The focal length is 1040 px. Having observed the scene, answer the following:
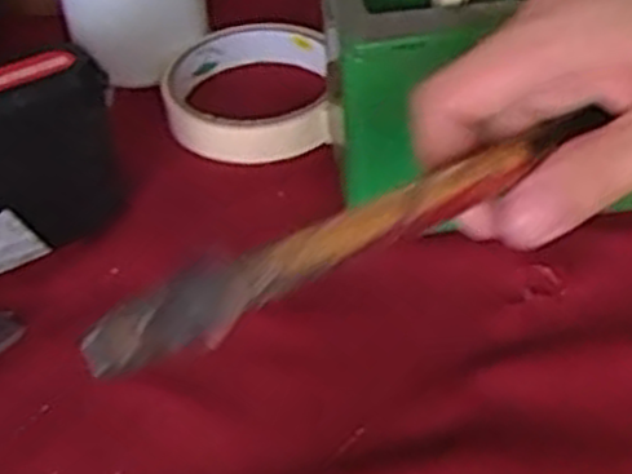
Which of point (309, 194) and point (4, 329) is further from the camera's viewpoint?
point (309, 194)

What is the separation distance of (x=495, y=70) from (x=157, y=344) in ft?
0.418

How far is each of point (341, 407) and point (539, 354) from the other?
0.073m

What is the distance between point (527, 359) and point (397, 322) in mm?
51

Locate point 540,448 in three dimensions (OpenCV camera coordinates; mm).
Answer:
(71, 67, 328)

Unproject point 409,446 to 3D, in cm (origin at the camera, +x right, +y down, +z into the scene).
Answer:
(3.0, 6.8, 33.9)

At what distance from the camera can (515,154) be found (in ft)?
0.962

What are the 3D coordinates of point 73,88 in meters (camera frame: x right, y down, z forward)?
(-0.091, -0.056, 0.388)

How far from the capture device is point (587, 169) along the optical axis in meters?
0.293

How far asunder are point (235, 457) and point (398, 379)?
6.4cm

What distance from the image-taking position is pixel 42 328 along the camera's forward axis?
392mm

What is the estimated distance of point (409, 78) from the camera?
37.2 centimetres

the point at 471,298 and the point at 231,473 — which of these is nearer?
the point at 231,473

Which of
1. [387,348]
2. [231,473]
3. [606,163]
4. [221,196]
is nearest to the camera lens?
[606,163]

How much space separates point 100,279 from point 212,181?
0.234ft

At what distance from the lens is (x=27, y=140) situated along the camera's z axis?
0.388 metres

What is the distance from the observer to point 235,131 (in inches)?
17.94

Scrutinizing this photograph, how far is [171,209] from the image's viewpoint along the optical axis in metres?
0.436

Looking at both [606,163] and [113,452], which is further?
[113,452]

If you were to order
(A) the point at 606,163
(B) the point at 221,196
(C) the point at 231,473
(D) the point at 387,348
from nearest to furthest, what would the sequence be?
1. (A) the point at 606,163
2. (C) the point at 231,473
3. (D) the point at 387,348
4. (B) the point at 221,196

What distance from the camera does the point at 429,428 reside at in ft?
1.132

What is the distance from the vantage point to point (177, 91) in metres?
0.502

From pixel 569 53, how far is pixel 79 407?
0.204 metres
